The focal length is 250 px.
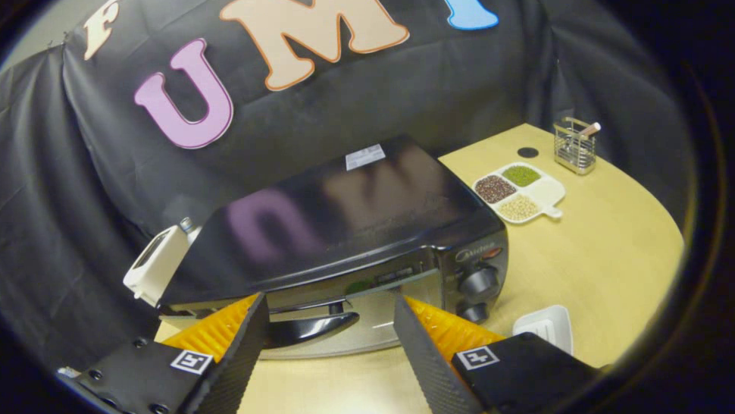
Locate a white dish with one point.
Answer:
(545,328)

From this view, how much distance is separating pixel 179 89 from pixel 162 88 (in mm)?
64

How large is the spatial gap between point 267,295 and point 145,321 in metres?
0.80

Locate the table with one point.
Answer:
(586, 260)

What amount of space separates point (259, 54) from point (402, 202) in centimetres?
52.1

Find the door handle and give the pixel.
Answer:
[306, 328]

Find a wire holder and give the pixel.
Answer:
(575, 145)

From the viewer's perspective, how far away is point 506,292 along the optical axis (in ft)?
0.93

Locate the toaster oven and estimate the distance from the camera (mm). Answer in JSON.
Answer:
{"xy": [344, 218], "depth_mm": 205}

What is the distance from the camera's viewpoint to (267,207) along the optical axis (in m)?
0.28

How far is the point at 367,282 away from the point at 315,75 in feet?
1.72

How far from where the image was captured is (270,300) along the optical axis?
0.16 metres

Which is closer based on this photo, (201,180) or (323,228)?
(323,228)

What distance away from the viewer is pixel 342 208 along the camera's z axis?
0.22 metres

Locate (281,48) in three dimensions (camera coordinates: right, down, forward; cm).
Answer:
(-17.7, -40.6, 42.1)

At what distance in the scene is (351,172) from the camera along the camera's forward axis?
0.28 meters

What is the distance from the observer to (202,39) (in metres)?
0.36

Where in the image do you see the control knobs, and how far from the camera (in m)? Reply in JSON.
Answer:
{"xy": [480, 281], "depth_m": 0.167}

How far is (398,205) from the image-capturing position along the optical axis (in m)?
0.20

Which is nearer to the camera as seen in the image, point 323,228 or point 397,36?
point 323,228

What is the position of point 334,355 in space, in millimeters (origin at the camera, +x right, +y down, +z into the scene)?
(-36, 230, 276)

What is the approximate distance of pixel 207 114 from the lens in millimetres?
491

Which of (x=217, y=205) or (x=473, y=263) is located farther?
(x=217, y=205)
